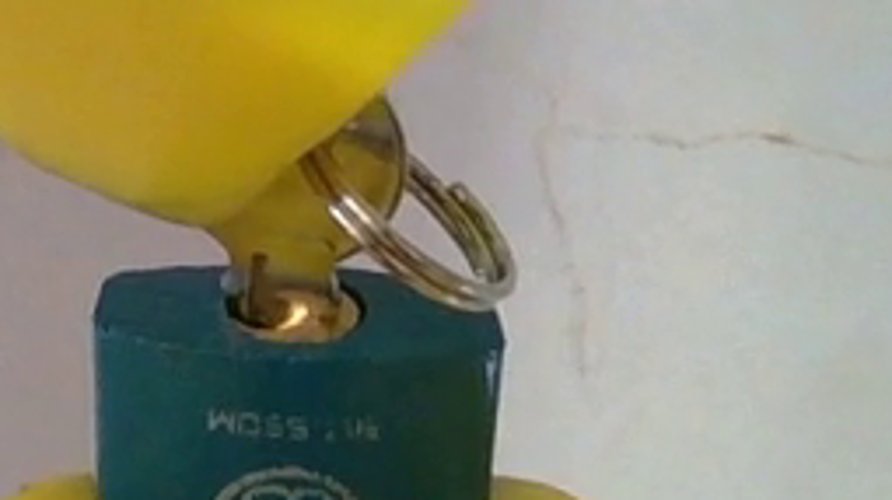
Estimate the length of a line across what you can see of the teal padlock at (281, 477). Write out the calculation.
Real size ≈ 2.4 cm
Edges: (99, 477), (487, 477)
Size in the image = 487 - 99 = 388 px
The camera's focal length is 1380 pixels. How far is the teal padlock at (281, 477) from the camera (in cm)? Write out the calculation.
Depth = focal length * real size / size in the image = 1380 * 2.4 / 388 = 8.5 cm
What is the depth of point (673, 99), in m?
0.202
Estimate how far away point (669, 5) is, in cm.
20.5
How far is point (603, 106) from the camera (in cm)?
20.7
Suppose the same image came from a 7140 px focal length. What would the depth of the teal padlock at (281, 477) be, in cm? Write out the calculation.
Depth = focal length * real size / size in the image = 7140 * 2.4 / 388 = 44.2 cm
